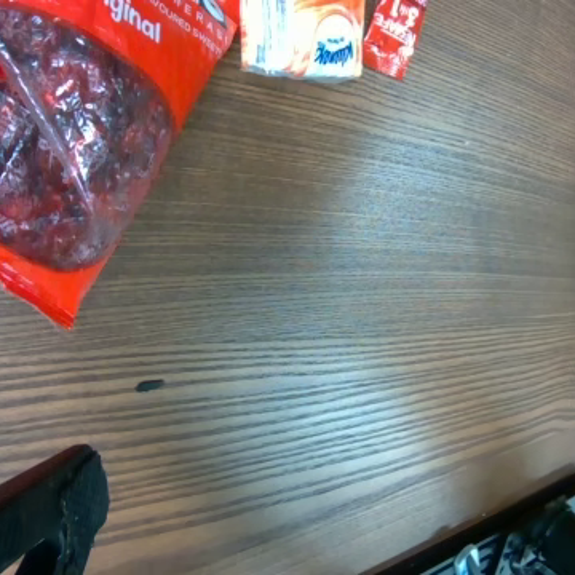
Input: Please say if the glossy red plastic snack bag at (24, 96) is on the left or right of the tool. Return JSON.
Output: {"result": "left"}
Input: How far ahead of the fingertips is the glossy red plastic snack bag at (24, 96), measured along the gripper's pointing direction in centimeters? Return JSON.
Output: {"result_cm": 7.5}
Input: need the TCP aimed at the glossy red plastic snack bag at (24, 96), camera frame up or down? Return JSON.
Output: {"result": "up"}
